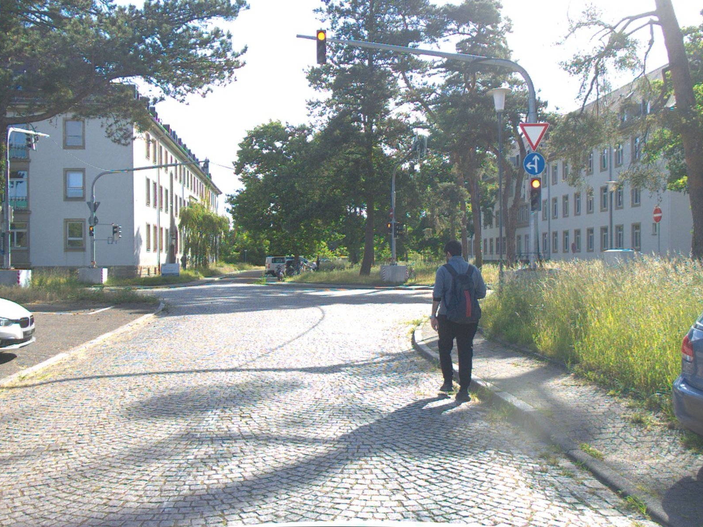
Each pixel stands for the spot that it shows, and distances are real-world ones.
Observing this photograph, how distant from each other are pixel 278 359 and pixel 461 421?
4627 mm

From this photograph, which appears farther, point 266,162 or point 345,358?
point 266,162

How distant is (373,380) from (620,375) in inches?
117

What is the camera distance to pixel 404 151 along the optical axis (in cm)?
4131

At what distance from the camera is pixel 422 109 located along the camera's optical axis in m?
41.8

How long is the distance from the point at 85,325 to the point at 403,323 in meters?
7.75

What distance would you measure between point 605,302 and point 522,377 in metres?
1.81

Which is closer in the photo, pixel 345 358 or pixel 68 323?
pixel 345 358

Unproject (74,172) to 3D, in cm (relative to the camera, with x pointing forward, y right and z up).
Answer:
(5041, -1992, 620)

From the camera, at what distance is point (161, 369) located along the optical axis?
10100 mm

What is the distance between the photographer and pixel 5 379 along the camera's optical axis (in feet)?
31.8

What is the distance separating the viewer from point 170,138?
6368 cm

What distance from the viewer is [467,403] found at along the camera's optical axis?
25.8 ft

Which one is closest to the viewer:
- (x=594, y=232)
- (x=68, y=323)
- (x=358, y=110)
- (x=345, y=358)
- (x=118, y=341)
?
(x=345, y=358)

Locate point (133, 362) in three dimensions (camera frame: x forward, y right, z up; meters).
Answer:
(10.81, -3.35, -1.46)

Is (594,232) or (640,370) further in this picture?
(594,232)

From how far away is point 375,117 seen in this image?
45.9 metres

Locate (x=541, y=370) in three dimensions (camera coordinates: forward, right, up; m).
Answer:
(9.37, 2.48, -1.33)

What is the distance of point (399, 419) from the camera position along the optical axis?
7017mm

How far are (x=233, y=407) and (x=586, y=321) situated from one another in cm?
545

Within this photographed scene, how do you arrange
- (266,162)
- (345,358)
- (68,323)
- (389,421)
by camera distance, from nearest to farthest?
(389,421), (345,358), (68,323), (266,162)

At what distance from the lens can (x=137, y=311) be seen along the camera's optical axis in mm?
21223

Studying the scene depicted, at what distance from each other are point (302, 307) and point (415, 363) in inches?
479
